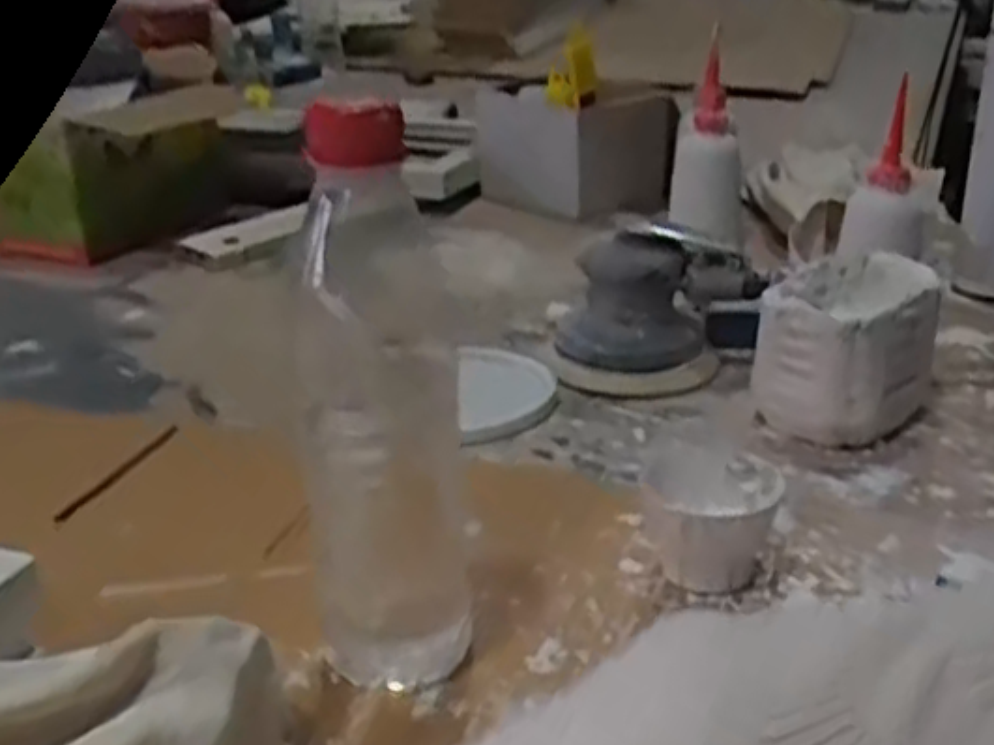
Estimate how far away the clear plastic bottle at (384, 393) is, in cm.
42.4
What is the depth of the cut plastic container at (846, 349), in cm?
68.3
